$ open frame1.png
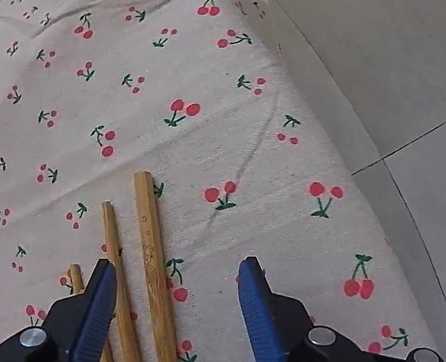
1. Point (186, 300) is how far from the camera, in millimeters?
143 mm
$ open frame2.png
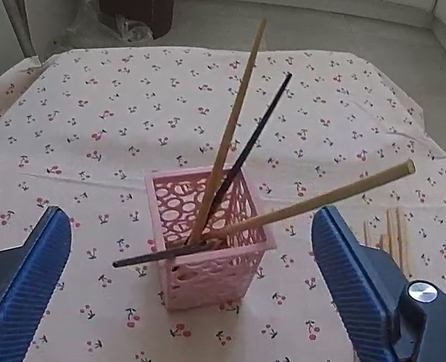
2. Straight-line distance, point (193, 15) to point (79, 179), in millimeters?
891 mm
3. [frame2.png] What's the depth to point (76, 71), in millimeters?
516 mm
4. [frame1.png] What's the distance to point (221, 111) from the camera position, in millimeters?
160 mm
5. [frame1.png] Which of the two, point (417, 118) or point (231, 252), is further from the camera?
point (417, 118)
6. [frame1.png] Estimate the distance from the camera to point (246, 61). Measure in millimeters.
166 mm
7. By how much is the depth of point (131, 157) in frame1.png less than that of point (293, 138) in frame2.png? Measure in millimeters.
295 mm
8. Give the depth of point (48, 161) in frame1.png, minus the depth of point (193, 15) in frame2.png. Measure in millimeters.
-962 mm
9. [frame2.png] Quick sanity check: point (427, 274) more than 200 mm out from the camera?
yes
